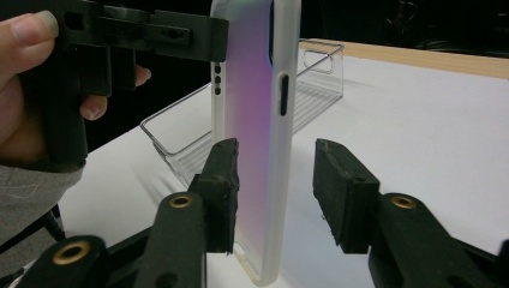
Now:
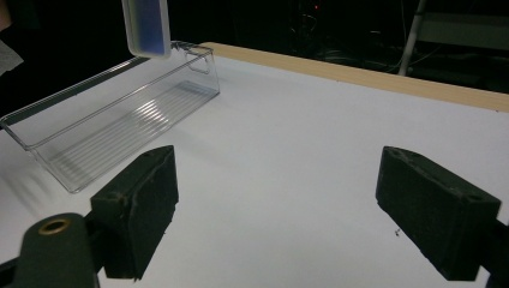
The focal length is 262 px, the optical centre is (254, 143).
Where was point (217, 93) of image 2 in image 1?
[341, 95]
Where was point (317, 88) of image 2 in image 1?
[478, 89]
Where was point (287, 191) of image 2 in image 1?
[475, 231]
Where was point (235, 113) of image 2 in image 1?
[370, 120]
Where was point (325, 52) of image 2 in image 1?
[426, 43]
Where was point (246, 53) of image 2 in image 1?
[361, 49]
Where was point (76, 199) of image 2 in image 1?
hidden
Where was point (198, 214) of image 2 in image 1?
hidden
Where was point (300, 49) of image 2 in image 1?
[395, 42]
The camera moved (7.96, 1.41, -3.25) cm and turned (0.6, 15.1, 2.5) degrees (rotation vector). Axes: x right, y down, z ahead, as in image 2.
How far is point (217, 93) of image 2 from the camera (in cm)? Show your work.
In image 1: (341, 95)
Lens distortion: small
Without the rotation = (341, 95) rotated by (-0.6, -15.1, -2.5) degrees = (267, 98)
Shift in x = 267 - 217 = 50 px
Pixels from centre = 267 - 254 = 13 px
Depth = (focal length × move right - pixels from centre × move ahead) / shift = (262 × 7.96 - 13 × (-3.25)) / 50 = (2085.52 - (-42.25)) / 50 = 2127.77 / 50 = 42.6 cm
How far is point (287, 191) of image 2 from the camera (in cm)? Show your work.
In image 1: (475, 231)
Lens distortion: small
Without the rotation = (475, 231) rotated by (-0.6, -15.1, -2.5) degrees = (380, 213)
Shift in x = 380 - 287 = 93 px
Pixels from centre = 380 - 254 = 126 px
Depth = (focal length × move right - pixels from centre × move ahead) / shift = (262 × 7.96 - 126 × (-3.25)) / 93 = (2085.52 - (-409.5)) / 93 = 2495.02 / 93 = 26.8 cm
